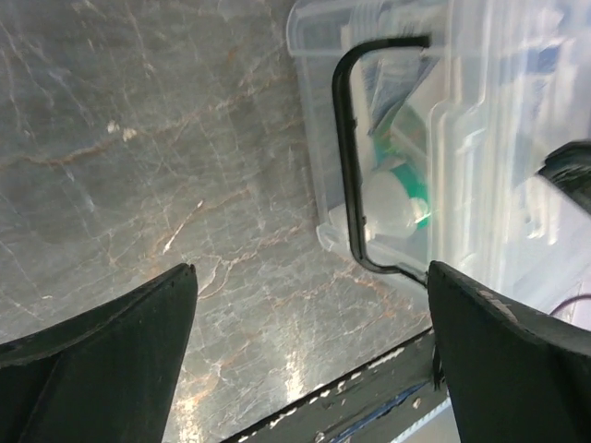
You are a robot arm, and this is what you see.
1. Is the black handle at <405, 41> further left than the gripper is?
nope
2. In this picture, how far from the camera is the black handle at <405, 41>?
I'd estimate 5.9 inches.
